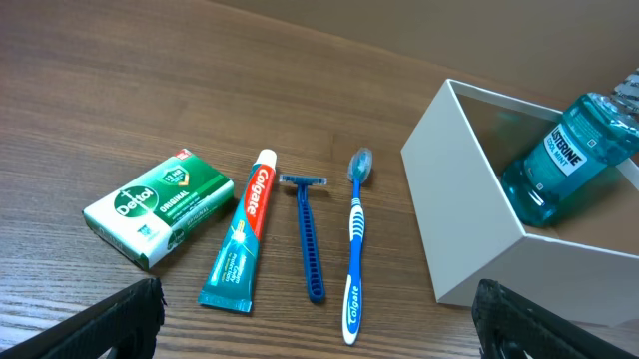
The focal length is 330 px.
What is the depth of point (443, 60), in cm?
61.9
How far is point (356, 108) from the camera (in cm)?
43.3
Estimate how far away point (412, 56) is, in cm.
61.3
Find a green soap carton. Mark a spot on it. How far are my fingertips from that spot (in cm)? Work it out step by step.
Where the fingertips would meet: pixel (317, 294), depth ~ 9.5 cm
Green soap carton: pixel (143, 218), depth ~ 21.3 cm
Ahead = object depth - fingertip depth = 21.3 - 9.5 = 11.8 cm
Right of the fingertips ~ -11.6 cm
Down from the fingertips ~ -0.8 cm
Total distance = sqrt(ahead**2 + right**2 + down**2) = sqrt(11.8**2 + (-11.6)**2 + (-0.8)**2) = 16.6 cm
